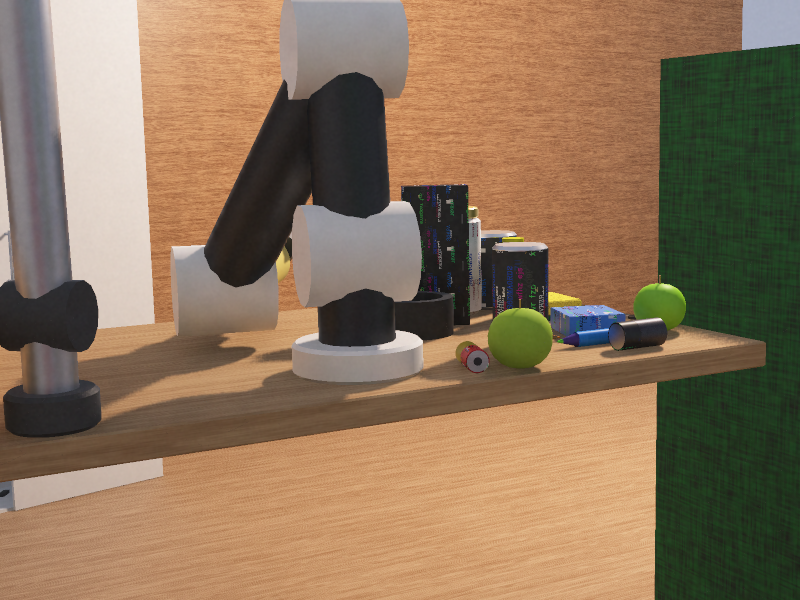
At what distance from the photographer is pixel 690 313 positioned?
1.893 m

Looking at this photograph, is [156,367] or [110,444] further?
[156,367]

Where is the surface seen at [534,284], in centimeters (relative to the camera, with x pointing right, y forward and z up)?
(15.5, 127.3, 1.8)

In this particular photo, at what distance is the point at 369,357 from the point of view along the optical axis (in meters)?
1.122

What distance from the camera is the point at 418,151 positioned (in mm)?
4709

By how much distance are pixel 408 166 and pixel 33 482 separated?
2252 millimetres

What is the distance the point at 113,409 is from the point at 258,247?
0.944 ft

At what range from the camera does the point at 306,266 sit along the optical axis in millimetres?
1134

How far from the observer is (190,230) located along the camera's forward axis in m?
4.040

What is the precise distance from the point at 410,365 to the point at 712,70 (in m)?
0.927

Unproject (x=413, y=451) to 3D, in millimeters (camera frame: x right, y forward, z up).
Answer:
(42, 3432, -471)

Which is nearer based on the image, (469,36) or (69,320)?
(69,320)

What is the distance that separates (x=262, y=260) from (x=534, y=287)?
1.035 ft

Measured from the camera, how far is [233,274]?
1.275 m

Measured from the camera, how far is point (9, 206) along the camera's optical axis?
3.095 ft

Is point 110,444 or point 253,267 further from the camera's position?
point 253,267

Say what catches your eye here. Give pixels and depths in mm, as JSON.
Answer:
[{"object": "battery", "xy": [637, 334], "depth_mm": 1265}]

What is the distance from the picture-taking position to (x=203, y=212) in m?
4.068
